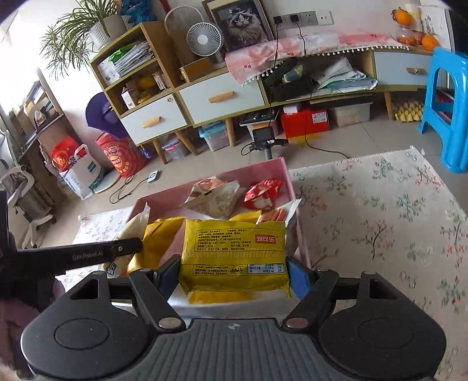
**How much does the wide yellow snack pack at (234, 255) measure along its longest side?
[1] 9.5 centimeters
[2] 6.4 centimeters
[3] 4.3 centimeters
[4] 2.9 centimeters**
2

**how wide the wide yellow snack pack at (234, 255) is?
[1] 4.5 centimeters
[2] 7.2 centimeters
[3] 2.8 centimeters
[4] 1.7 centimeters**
1

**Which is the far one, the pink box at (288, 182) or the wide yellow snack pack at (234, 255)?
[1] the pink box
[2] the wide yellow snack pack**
1

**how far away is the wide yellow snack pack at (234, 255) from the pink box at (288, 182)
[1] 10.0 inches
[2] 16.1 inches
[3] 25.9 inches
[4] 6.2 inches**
4

